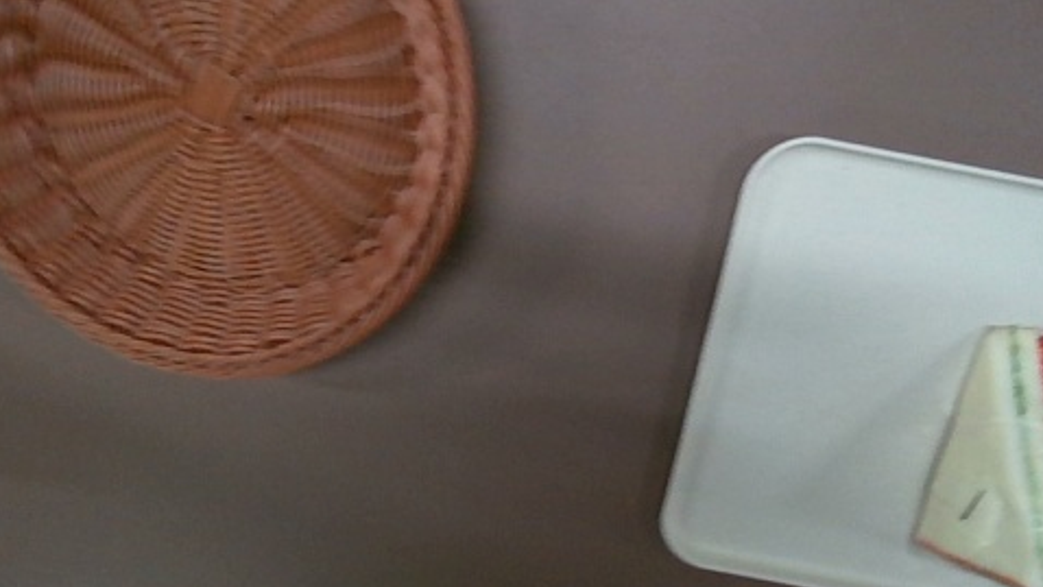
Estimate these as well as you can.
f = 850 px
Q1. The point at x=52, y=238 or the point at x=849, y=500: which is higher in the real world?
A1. The point at x=52, y=238.

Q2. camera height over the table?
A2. 47cm.

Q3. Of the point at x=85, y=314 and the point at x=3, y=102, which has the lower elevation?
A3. The point at x=3, y=102.

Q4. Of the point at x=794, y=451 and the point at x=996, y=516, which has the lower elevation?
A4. The point at x=794, y=451.

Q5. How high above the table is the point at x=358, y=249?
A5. 2cm.

